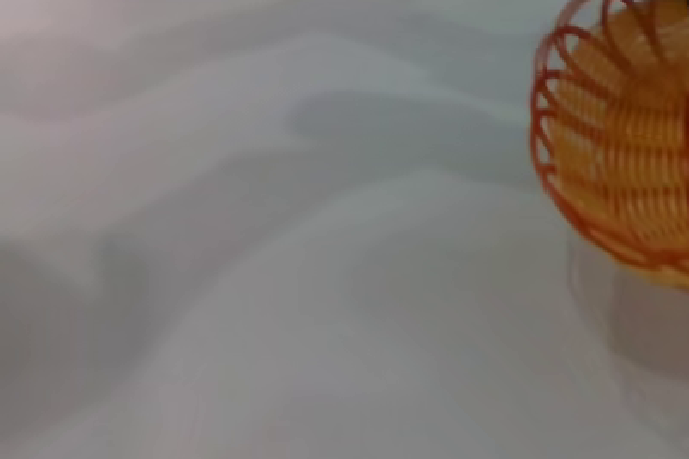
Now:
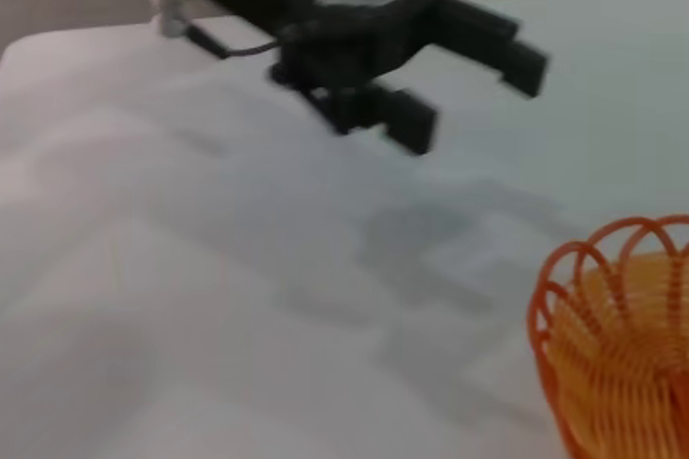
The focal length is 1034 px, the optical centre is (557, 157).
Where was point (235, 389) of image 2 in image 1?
[235, 306]
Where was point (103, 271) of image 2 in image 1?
[102, 198]
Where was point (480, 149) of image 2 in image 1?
[474, 88]
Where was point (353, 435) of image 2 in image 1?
[353, 348]
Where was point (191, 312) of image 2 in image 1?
[190, 236]
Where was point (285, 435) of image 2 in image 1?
[285, 348]
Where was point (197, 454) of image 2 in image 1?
[200, 365]
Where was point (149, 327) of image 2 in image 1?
[149, 250]
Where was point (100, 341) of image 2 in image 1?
[100, 262]
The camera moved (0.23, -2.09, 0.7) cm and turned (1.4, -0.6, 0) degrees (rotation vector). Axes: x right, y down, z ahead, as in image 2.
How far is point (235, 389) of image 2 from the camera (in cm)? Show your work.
Same point in image 1: (235, 306)
Lens distortion: small
Without the rotation = (235, 306) rotated by (-1.4, 0.6, 0) degrees = (246, 331)
Disparity in y = 331 − 389 = -58 px
Pixels from centre = 331 − 157 = 174 px
Depth = (focal length × move down − pixels from centre × move ahead) ÷ disparity = (1034 × (-2.09) − 174 × 0.7) ÷ (-58) = (-2161.06 − 121.8) ÷ (-58) = -2282.86 ÷ (-58) = 39.4 cm
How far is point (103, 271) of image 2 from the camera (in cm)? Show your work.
Same point in image 1: (102, 198)
Lens distortion: small
Without the rotation = (102, 198) rotated by (-1.4, 0.6, 0) degrees = (114, 223)
Disparity in y = 223 − 271 = -48 px
Pixels from centre = 223 − 157 = 66 px
Depth = (focal length × move down − pixels from centre × move ahead) ÷ disparity = (1034 × (-2.09) − 66 × 0.7) ÷ (-48) = (-2161.06 − 46.2) ÷ (-48) = -2207.26 ÷ (-48) = 46.0 cm
